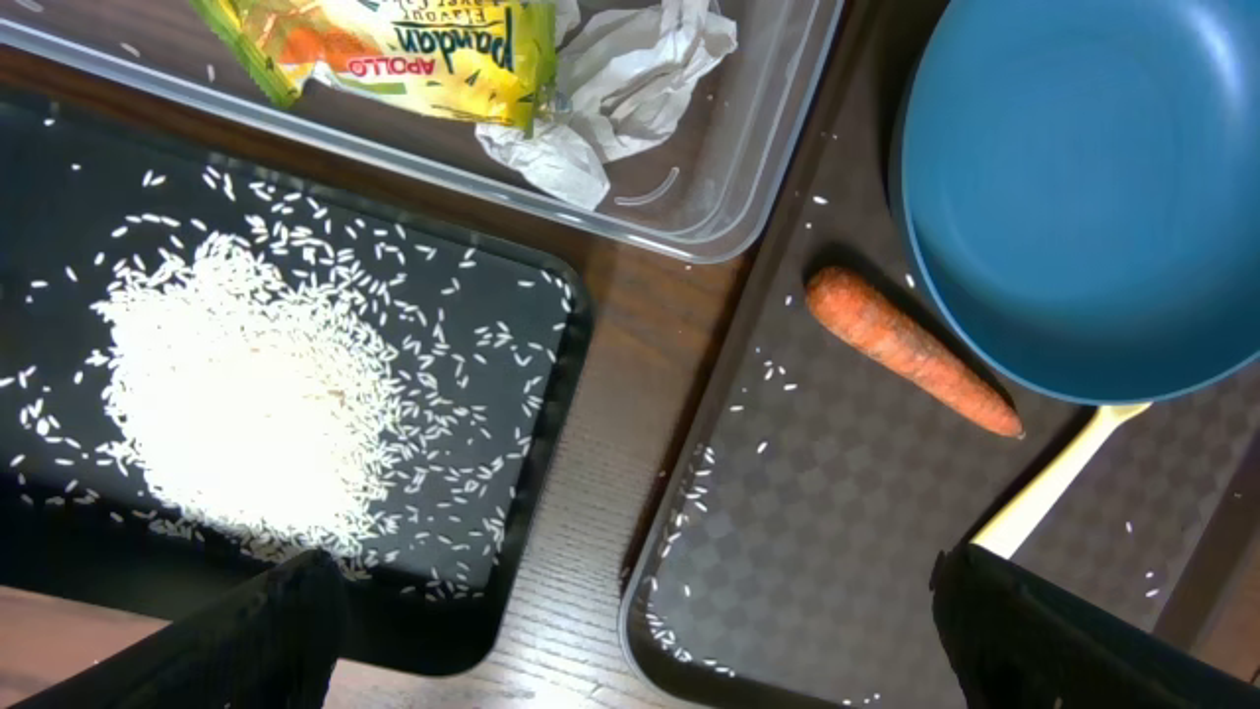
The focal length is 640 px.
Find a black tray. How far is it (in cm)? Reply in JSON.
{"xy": [89, 558], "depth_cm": 27.7}
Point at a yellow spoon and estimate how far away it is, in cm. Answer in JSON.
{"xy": [1026, 511], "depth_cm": 31.4}
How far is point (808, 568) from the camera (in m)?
0.320
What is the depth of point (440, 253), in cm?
27.6
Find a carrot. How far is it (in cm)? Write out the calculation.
Location: (851, 308)
Edges: (900, 375), (932, 336)
Apparent span = sqrt((932 - 900)^2 + (375 - 336)^2) = 50 px
Real span ≈ 2.2 cm
Distance from the camera = focal length * real span / apparent span = 640 * 2.2 / 50 = 28.2 cm
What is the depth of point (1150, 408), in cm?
32.0
